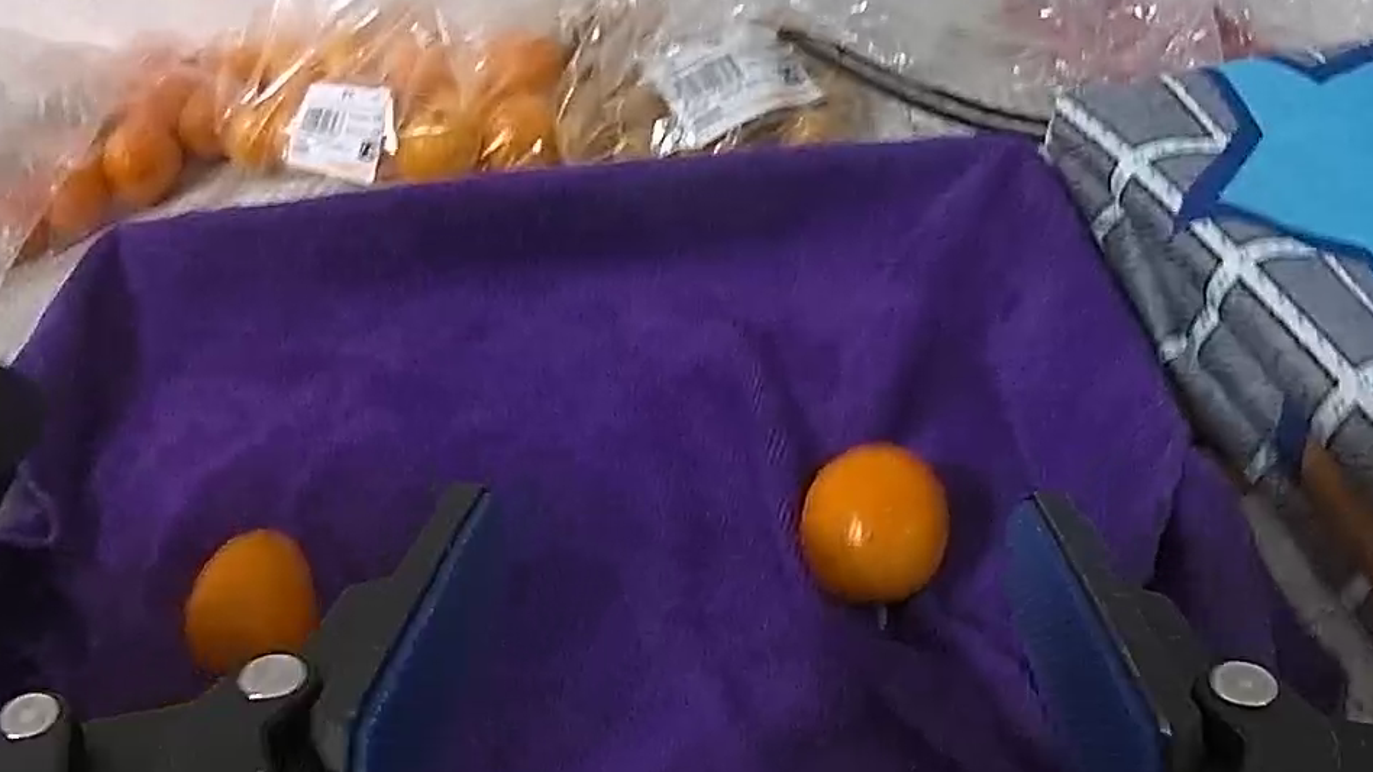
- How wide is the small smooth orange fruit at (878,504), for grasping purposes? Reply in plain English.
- The real width of the small smooth orange fruit at (878,504) is roughly 0.031 meters.
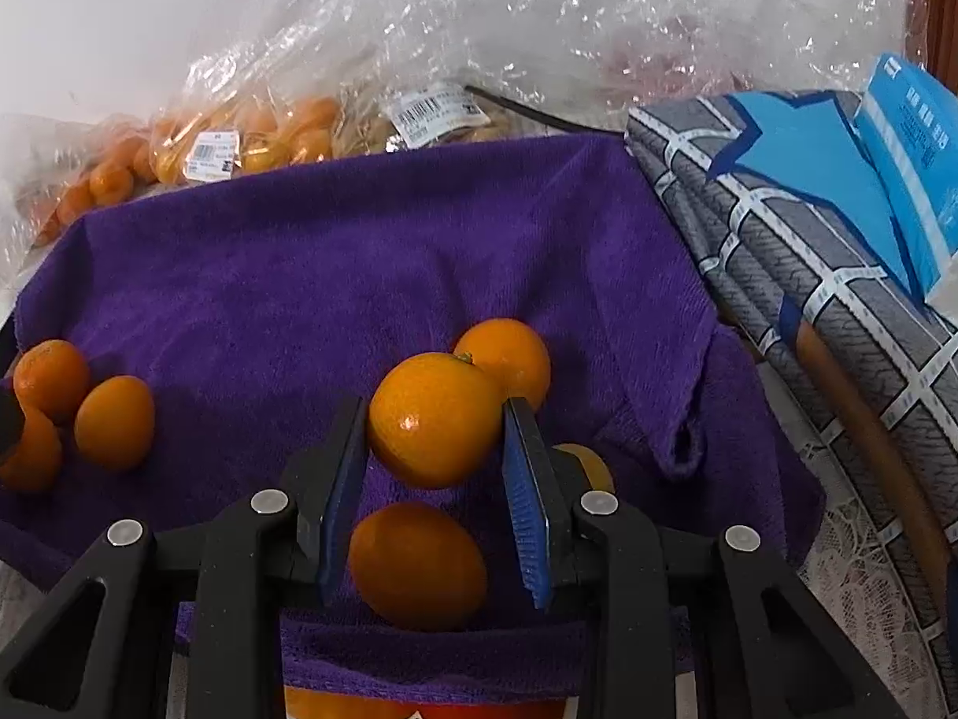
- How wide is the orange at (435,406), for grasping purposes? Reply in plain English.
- The real width of the orange at (435,406) is roughly 0.030 meters.
